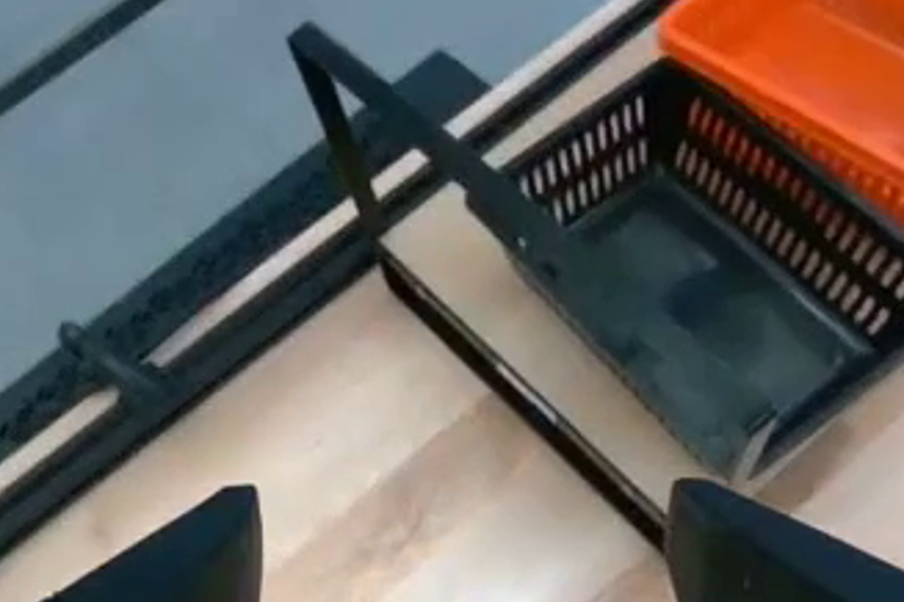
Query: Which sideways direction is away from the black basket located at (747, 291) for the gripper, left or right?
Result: left
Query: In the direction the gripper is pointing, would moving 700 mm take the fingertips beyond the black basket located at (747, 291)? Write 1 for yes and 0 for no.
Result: 1
